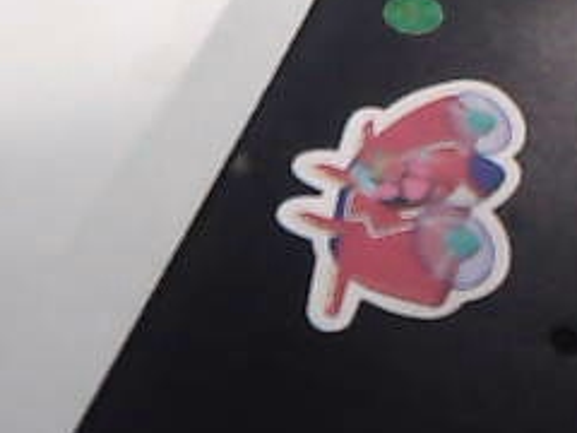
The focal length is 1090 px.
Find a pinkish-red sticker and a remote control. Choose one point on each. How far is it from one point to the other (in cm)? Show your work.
Pinkish-red sticker: pixel (407, 205), depth ≈ 16.1 cm
Remote control: pixel (496, 340), depth ≈ 14.7 cm
Offset across the image ≈ 2.0 cm
Depth offset = 16.1 - 14.7 = 1.4 cm
Straight-line distance = √(offset across the image² + depth offset²) = √(2.0² + 1.4²) = 2.4 cm
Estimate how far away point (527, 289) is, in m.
0.153
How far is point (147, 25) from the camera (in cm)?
21.6
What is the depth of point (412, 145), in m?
0.169
